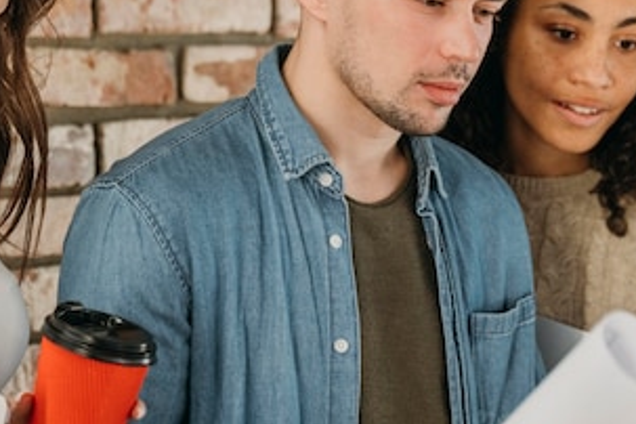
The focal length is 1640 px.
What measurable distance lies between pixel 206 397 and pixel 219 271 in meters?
0.11

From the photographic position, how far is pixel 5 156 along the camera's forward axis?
159 cm

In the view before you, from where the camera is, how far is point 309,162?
1.51 metres

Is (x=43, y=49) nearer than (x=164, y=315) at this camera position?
No

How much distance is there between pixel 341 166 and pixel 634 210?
406 mm

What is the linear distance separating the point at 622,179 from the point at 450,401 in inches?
16.3

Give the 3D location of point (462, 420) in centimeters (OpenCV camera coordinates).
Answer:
(14, 20, 154)

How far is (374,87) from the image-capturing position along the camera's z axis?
153 cm

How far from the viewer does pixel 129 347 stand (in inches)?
47.8

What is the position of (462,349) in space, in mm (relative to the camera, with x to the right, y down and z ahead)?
(138, 131, 1559)

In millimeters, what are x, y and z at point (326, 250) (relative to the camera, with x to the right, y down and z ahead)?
(8, 36, 1503)

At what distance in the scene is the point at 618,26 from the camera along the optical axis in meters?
1.79

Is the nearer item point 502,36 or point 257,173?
point 257,173

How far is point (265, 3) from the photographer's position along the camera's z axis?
210cm

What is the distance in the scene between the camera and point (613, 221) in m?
1.78

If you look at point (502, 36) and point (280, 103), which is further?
point (502, 36)

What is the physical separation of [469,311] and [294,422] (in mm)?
227

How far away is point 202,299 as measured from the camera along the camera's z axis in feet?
4.72

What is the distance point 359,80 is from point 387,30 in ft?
0.18

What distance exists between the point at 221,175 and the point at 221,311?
0.42ft

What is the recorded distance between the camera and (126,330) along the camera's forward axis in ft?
4.09
